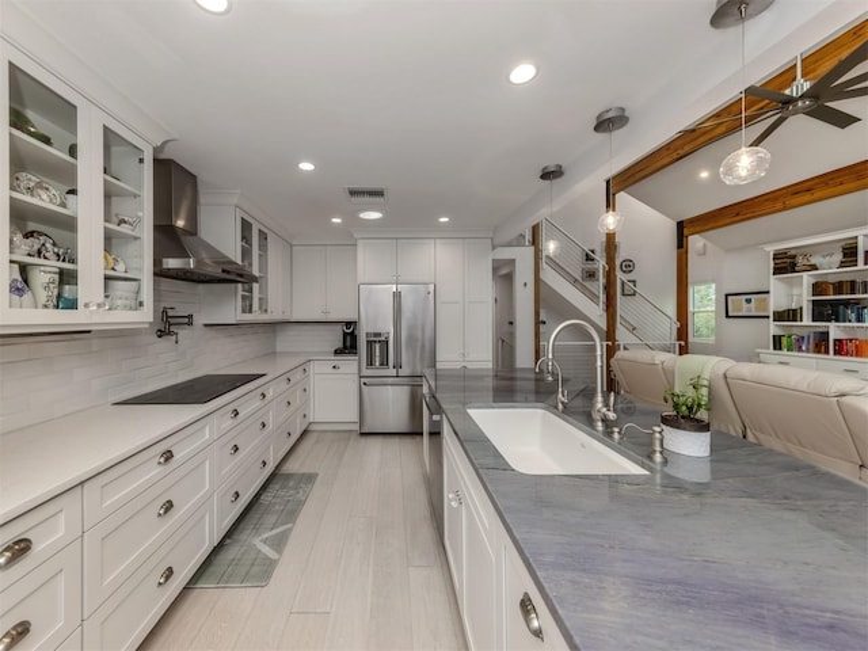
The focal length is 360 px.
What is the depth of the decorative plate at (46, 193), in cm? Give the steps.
Edges: (31, 186), (65, 201)
True span ≈ 14.7 cm
Span in pixels = √((65 − 31)² + (201 − 186)²) = 37 px
Depth = focal length × true span / span in pixels = 360 × 14.7 / 37 = 143.0 cm
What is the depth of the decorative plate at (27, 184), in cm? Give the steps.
Edges: (13, 175), (39, 182)
True span ≈ 10.3 cm
Span in pixels = √((39 − 13)² + (182 − 175)²) = 27 px
Depth = focal length × true span / span in pixels = 360 × 10.3 / 27 = 137.3 cm
